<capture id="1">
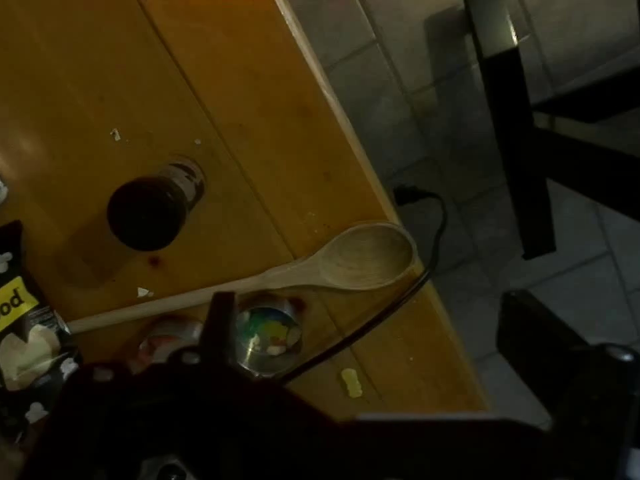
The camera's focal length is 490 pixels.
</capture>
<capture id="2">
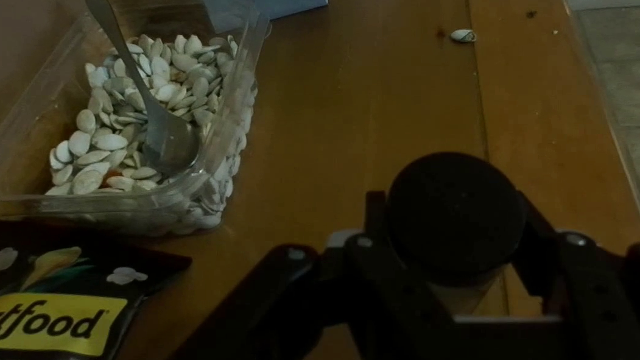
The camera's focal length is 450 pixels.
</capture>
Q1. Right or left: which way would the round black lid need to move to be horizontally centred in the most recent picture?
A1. left

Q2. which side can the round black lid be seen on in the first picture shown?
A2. left

